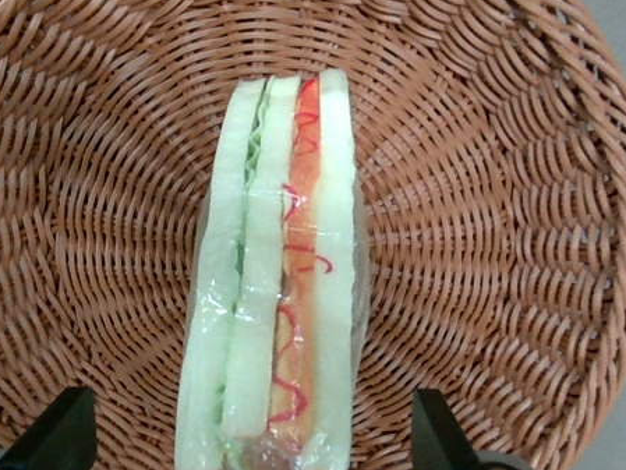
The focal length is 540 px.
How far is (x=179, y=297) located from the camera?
0.255 meters

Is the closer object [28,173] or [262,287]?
[262,287]

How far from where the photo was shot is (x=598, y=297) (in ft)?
0.700

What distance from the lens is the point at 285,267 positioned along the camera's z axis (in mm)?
169

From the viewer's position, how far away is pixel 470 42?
8.42 inches

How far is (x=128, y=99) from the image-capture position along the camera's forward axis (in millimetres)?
239

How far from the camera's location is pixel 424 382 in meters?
0.264

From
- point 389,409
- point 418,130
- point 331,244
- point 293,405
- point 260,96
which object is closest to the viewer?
point 293,405

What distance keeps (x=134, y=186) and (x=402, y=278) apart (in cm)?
13.0

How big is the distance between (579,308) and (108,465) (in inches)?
8.68

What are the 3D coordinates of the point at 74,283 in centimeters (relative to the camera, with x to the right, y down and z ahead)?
(-11.5, 2.3, 25.6)

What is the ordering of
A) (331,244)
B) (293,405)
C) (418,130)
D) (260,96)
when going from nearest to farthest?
(293,405)
(331,244)
(260,96)
(418,130)

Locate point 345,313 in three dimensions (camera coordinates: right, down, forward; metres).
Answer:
(0.010, 0.024, 0.166)

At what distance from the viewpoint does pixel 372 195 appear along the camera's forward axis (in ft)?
0.789

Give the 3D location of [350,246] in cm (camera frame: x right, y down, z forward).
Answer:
(1.2, 0.4, 17.5)

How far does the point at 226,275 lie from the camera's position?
0.554 feet

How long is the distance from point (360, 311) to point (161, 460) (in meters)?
0.149

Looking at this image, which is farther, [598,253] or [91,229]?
[91,229]

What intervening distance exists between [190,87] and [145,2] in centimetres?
3.8

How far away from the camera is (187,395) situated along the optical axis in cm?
15.1

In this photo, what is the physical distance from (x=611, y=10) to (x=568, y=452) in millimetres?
189

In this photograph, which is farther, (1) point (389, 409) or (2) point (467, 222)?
(1) point (389, 409)

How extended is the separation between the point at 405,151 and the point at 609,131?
79mm
